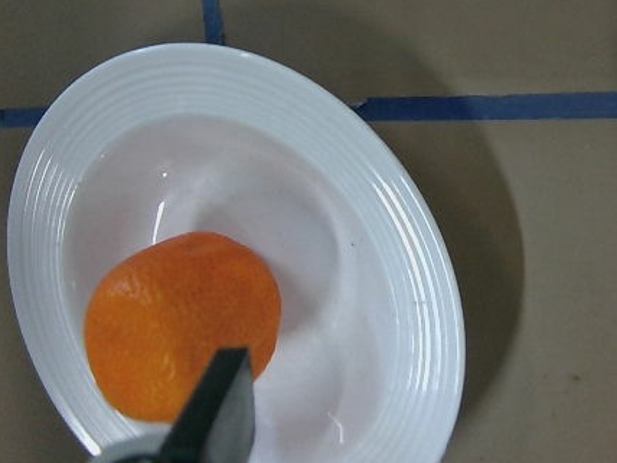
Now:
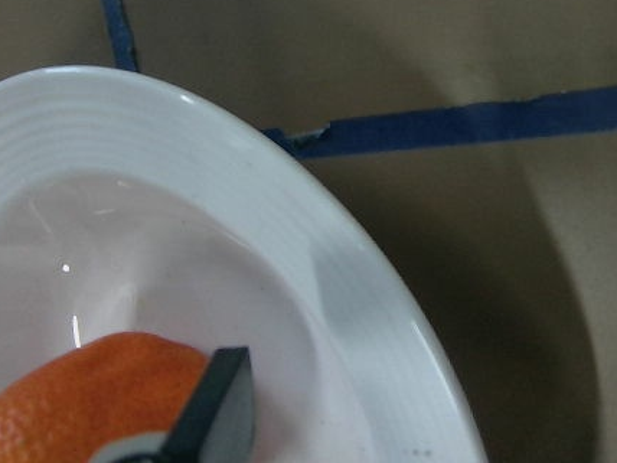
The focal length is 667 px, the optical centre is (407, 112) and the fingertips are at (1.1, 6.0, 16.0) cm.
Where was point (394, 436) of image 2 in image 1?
[403, 295]
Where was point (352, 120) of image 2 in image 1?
[383, 98]
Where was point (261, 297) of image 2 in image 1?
[304, 212]
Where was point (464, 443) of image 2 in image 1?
[451, 296]
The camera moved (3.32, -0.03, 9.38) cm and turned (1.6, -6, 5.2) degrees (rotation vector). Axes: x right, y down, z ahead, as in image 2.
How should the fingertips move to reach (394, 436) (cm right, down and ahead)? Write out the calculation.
In image 1: (403, 295)
Lens distortion: small
Corrected for the turn = (403, 295) rotated by (-1.6, 6, -5.2) degrees = (491, 313)
Parallax in y = 313 - 436 = -123 px
Pixels from centre = 313 - 112 = 201 px
Depth = (focal length * move down - pixels from centre * move ahead) / parallax = (667 * (-0.03) - 201 * 9.38) / (-123) = (-20.01 - 1885.38) / (-123) = -1905.39 / (-123) = 15.5 cm
Right of the camera = (x - centre x) * depth / focal length = (394 - 407) * 15.5 / 667 = -0.3 cm
Down from the camera = (y - centre y) * depth / focal length = (436 - 112) * 15.5 / 667 = 7.5 cm
From the fingertips = (right, down, depth) - fingertips = (-0.3, 7.5, 15.5) - (1.1, 6.0, 16.0) = (-1.4, 1.5, -0.5) cm
Between the fingers? maybe
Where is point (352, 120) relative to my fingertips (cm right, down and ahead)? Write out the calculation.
In image 1: (383, 98)
Lens distortion: small
Corrected for the turn = (383, 98) rotated by (-1.6, 6, -5.2) degrees = (453, 116)
Parallax in x = 453 - 352 = 101 px
Pixels from centre = 453 - 407 = 46 px
Depth = (focal length * move right - pixels from centre * move ahead) / parallax = (667 * 3.32 - 46 * 9.38) / 101 = (2214.44 - 431.48) / 101 = 1782.96 / 101 = 17.7 cm
Right of the camera = (x - centre x) * depth / focal length = (352 - 407) * 17.7 / 667 = -1.5 cm
Down from the camera = (y - centre y) * depth / focal length = (120 - 112) * 17.7 / 667 = 0.2 cm
From the fingertips = (right, down, depth) - fingertips = (-1.5, 0.2, 17.7) - (1.1, 6.0, 16.0) = (-2.6, -5.8, 1.7) cm
Between the fingers? no
